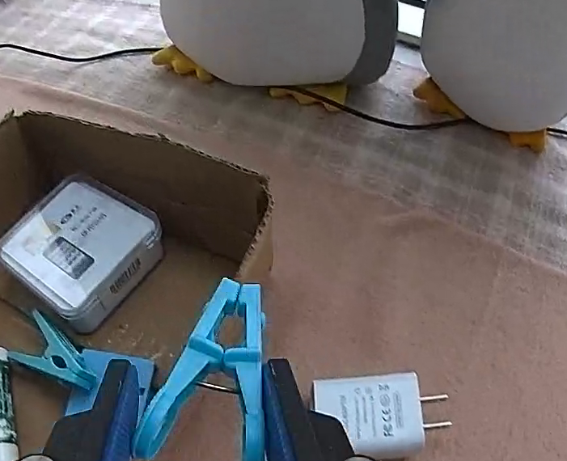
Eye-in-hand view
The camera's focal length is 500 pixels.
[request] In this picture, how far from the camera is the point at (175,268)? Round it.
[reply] Its depth is about 0.26 m.
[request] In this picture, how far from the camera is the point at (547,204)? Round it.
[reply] Its depth is about 0.30 m.
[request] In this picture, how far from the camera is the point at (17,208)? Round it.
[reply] Its depth is about 0.28 m.
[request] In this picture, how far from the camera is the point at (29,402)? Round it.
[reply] Its depth is about 0.21 m.
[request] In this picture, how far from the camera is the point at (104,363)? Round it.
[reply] Its depth is about 0.21 m.
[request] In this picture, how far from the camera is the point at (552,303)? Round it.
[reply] Its depth is about 0.26 m.
